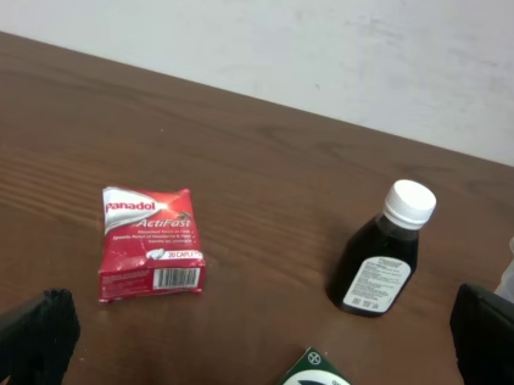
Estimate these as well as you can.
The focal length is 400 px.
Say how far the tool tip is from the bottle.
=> 204 millimetres
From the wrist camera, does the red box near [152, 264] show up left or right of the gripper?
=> left
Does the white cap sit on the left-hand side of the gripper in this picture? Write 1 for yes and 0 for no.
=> 0
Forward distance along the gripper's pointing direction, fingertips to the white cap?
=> 148 millimetres
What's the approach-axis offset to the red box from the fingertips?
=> 138 millimetres
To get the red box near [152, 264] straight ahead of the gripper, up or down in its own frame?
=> down
